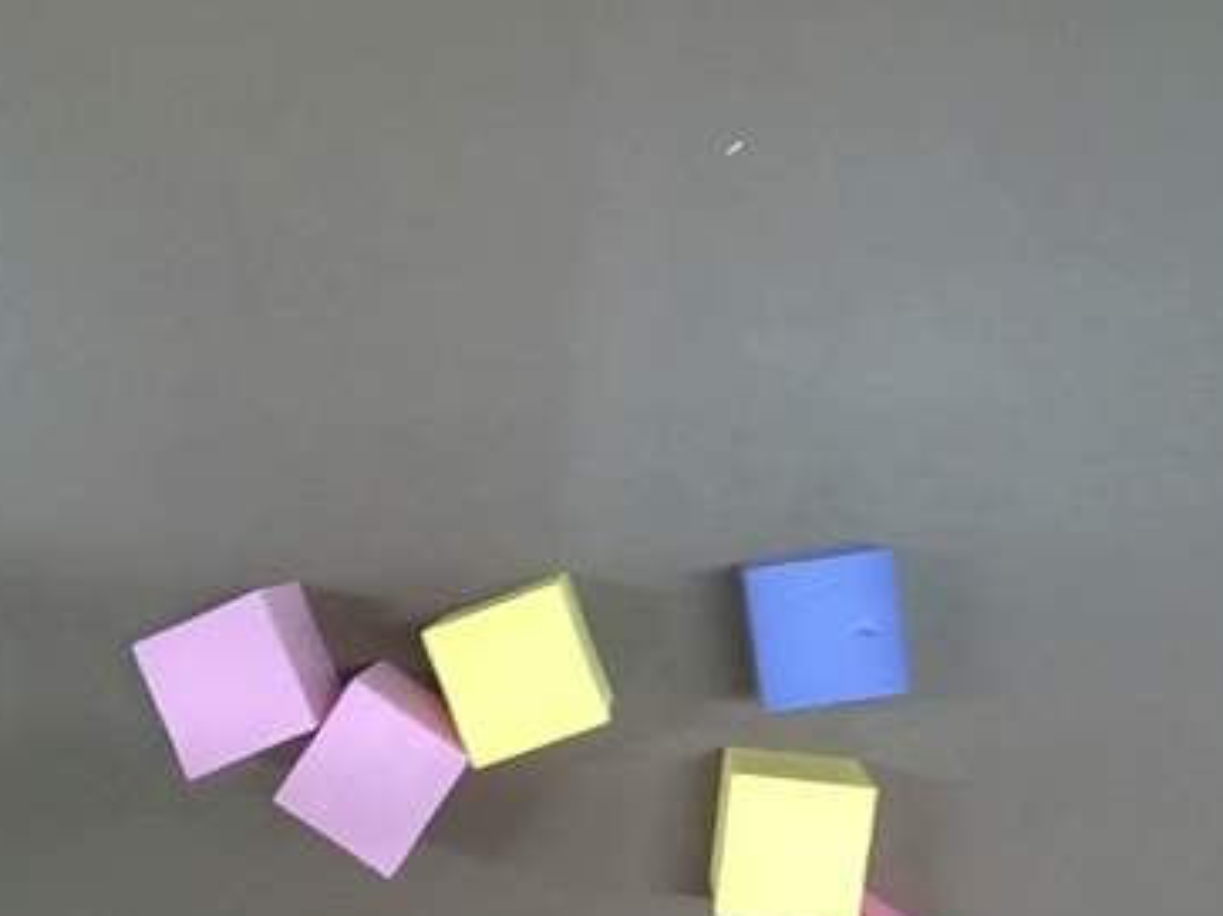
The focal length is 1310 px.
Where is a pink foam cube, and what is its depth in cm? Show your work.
Position in the image: (379, 769)
Edge pixels: (324, 728), (438, 804)
Size in the image = √((438 − 324)² + (804 − 728)²) = 137 px
True size ≈ 5.8 cm
Distance = focal length × true size ÷ size in the image = 1310 × 5.8 ÷ 137 = 55.5 cm
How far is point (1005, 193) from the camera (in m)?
0.57
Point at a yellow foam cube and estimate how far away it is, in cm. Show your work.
Position in the image: (523, 678)
Edge pixels: (445, 700), (593, 644)
Size in the image = √((593 − 445)² + (700 − 644)²) = 158 px
True size ≈ 6.6 cm
Distance = focal length × true size ÷ size in the image = 1310 × 6.6 ÷ 158 = 54.7 cm
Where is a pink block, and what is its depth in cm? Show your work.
Position in the image: (244, 678)
Edge pixels: (214, 611), (269, 745)
Size in the image = √((269 − 214)² + (745 − 611)²) = 145 px
True size ≈ 6.0 cm
Distance = focal length × true size ÷ size in the image = 1310 × 6.0 ÷ 145 = 54.2 cm
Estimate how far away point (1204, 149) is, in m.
0.57
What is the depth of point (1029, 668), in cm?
59.4
